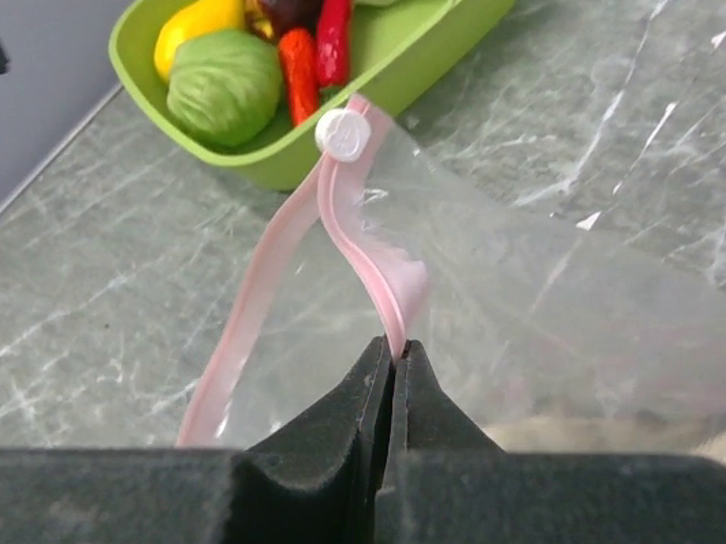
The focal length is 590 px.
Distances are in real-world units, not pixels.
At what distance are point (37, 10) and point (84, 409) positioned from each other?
409 millimetres

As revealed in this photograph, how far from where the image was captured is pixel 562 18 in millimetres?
505

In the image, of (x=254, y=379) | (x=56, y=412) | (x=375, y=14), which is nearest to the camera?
(x=254, y=379)

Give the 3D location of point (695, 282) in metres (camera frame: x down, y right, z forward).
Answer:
(0.007, 0.219, 0.371)

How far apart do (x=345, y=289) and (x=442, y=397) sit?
358 mm

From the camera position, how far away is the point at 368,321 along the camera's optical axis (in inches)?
17.32

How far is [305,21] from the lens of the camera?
0.553 m

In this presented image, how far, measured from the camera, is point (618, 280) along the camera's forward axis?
1.274ft

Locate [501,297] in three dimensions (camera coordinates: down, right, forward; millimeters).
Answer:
(18, 98, 410)

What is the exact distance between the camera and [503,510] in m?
0.031

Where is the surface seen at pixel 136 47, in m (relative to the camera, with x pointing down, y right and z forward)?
(-0.210, -0.210, 0.575)

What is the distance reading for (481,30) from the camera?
19.76 inches

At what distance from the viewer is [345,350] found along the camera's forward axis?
17.18 inches

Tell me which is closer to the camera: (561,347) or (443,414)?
(443,414)

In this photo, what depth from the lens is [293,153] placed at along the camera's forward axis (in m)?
0.449

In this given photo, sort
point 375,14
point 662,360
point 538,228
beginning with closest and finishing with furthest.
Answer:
point 662,360 < point 538,228 < point 375,14

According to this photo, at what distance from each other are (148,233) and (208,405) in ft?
0.607

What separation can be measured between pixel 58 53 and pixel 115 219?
0.712 ft

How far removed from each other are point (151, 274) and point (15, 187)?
0.261 meters

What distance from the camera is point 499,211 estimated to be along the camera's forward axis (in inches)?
17.45

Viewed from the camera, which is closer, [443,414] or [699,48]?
[443,414]

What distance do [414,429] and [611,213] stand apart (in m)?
0.372

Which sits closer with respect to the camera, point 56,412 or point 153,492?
point 153,492
